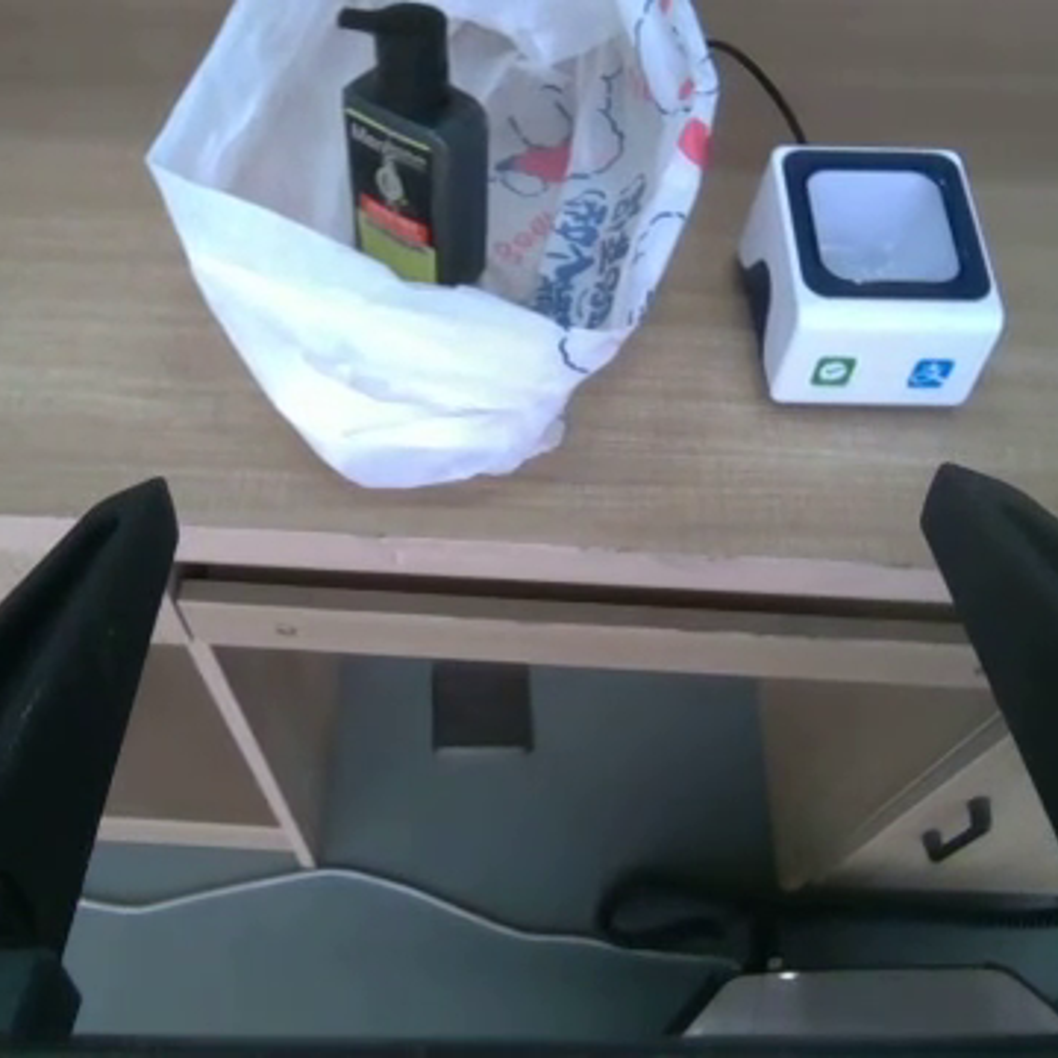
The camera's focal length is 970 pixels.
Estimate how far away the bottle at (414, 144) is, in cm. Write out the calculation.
Actual span ≈ 6.2 cm
Opposite edges: (350, 149), (485, 140)
Span in pixels = √((485 - 350)² + (149 - 140)²) = 135 px
Depth = focal length · actual span / span in pixels = 970 · 6.2 / 135 = 44.5 cm
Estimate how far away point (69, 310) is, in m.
0.477
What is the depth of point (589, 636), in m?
0.494
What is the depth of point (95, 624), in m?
0.104
